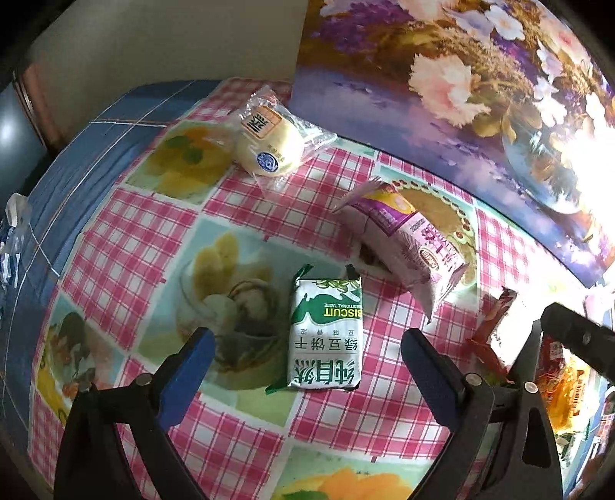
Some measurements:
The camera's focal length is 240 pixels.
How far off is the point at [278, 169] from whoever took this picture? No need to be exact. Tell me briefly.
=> Roughly 17 centimeters from the viewpoint.
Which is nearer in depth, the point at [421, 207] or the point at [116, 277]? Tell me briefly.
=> the point at [116, 277]
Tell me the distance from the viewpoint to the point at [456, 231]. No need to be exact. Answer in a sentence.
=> It's about 19 centimeters away.
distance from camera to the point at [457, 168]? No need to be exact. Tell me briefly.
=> Somewhere near 20 centimeters.
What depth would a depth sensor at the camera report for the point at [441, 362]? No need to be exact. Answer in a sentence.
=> The depth is 8 centimeters.
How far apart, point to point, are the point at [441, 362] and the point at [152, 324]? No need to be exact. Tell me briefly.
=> Estimated: 17 centimeters.
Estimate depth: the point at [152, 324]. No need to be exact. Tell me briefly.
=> Close to 14 centimeters.
